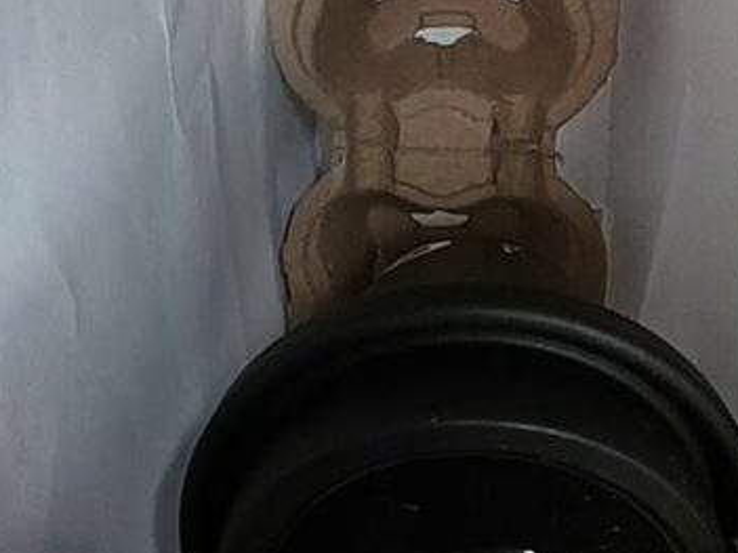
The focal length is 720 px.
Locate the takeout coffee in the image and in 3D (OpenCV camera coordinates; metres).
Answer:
(476, 537), at (0.012, 0.031, 0.081)

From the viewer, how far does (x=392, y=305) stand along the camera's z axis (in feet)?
0.289

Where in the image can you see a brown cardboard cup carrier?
(442, 19)

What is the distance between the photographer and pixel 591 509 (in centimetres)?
7.8

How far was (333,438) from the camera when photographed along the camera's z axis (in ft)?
0.260

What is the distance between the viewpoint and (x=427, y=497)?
0.081 meters

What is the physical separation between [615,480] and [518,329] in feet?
0.071

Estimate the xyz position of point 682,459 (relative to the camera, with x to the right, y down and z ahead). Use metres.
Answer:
(0.038, 0.023, 0.081)

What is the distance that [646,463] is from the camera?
2.93 inches

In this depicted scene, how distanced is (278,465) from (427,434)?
0.018 metres

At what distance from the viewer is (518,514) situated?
0.259 feet

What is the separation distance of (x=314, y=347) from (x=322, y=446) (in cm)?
1.4

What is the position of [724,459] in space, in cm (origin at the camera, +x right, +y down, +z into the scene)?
(4.8, 2.6, 8.7)

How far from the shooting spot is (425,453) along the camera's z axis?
77 millimetres

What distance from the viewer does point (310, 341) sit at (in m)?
0.089
